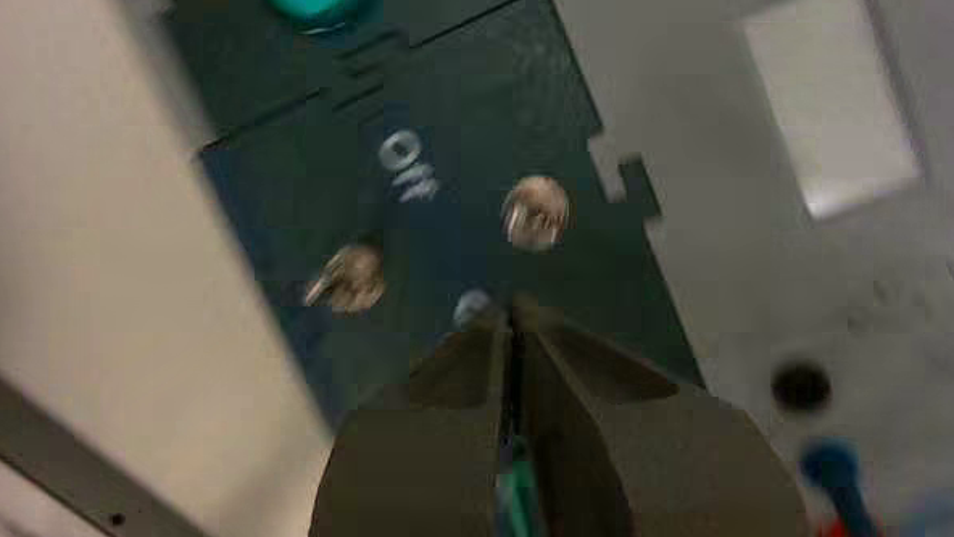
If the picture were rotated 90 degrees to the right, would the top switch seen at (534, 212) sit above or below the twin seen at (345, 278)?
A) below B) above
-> A
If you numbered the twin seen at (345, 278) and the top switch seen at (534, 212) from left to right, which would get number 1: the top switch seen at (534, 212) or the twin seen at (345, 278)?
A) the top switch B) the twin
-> B
